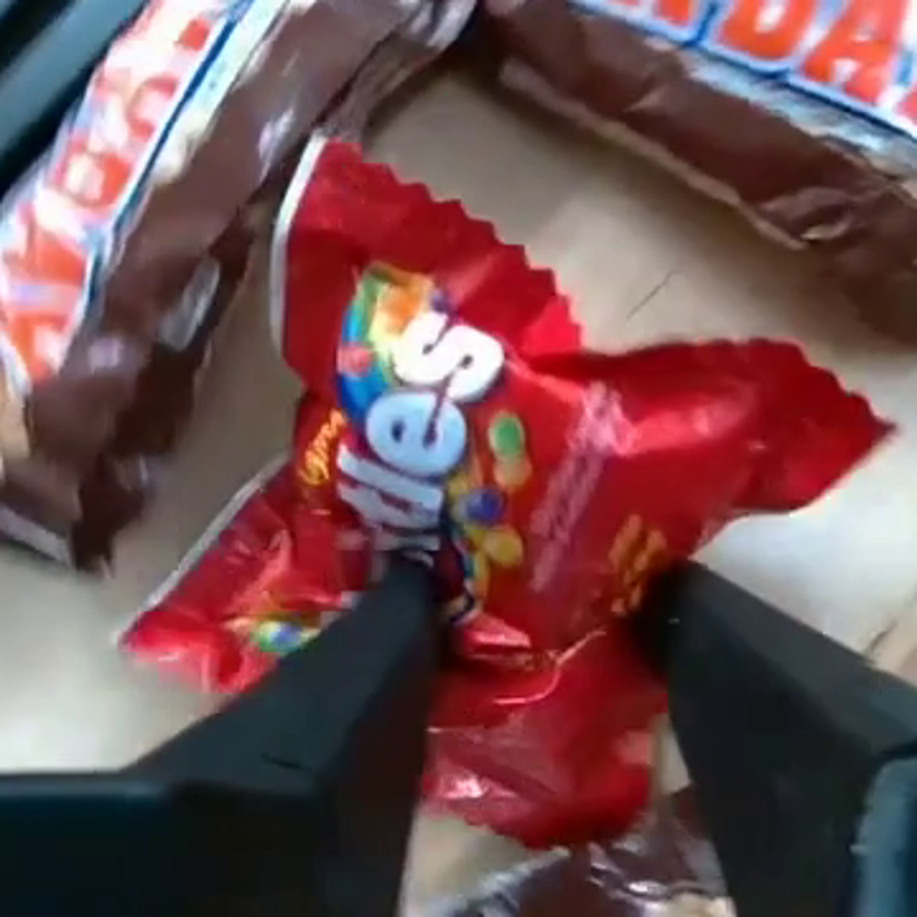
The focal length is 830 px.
Before approaching the red candy packet at (518, 457), the arm must first move 0.6 cm left and 2.6 cm up.
From the lens, the red candy packet at (518, 457) is about 8.5 cm away.
